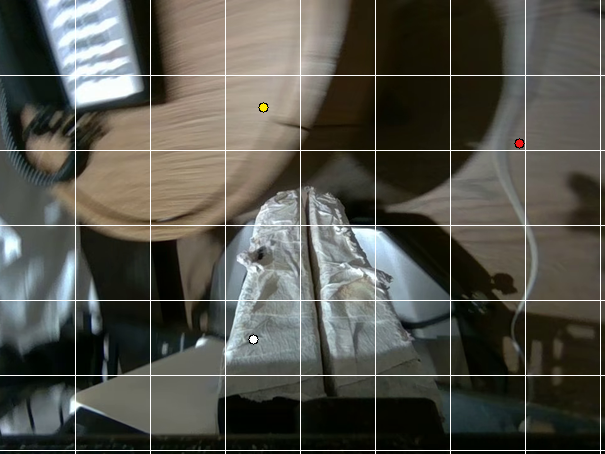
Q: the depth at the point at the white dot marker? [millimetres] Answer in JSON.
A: {"value_mm": 76}
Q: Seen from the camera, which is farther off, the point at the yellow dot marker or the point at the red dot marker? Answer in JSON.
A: {"value": "point at the red dot marker"}
